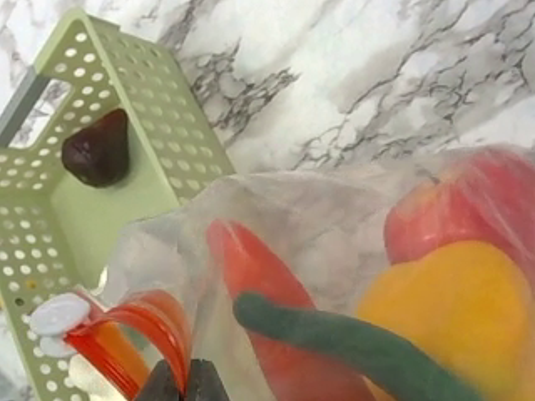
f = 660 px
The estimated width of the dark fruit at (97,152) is 5.0 centimeters.
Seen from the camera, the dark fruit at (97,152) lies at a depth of 49.3 centimeters.
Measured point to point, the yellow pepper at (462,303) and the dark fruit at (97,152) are 31.5 centimeters apart.
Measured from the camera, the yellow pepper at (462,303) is 26.5 centimeters away.
